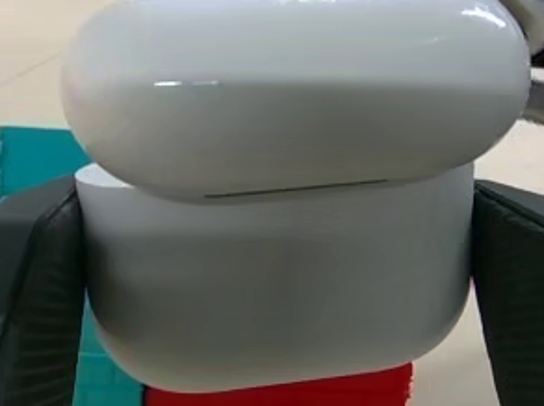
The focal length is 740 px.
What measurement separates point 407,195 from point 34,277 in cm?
4.3

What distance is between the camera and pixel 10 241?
0.245 feet

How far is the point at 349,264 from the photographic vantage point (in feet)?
0.287

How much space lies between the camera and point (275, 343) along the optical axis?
90 mm

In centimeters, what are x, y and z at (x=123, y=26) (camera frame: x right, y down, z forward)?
(-1.6, -1.9, 7.7)

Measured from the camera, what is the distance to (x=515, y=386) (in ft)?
0.281

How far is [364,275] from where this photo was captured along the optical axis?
88 mm

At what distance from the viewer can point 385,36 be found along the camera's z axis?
7.7 centimetres

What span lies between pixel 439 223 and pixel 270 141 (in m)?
0.026

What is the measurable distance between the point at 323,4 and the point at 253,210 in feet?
0.079

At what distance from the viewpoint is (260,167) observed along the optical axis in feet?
0.256

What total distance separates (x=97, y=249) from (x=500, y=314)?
0.049 m

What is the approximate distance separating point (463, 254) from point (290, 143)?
0.102 ft

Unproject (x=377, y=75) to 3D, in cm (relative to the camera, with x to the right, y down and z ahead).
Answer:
(1.1, -1.3, 7.6)

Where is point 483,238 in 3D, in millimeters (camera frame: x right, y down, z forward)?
(26, 4, 94)

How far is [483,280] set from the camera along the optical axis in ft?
0.312

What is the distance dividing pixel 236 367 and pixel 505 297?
33mm

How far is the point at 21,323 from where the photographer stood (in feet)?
0.219
